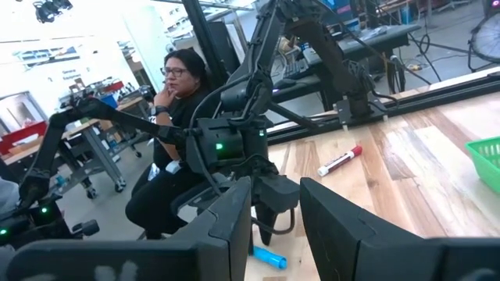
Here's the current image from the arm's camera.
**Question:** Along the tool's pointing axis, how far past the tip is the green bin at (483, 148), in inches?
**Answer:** 10.4

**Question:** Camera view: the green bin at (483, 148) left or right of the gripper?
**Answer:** right

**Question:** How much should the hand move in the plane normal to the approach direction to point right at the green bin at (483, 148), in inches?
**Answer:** right by 13.7; down by 3.5

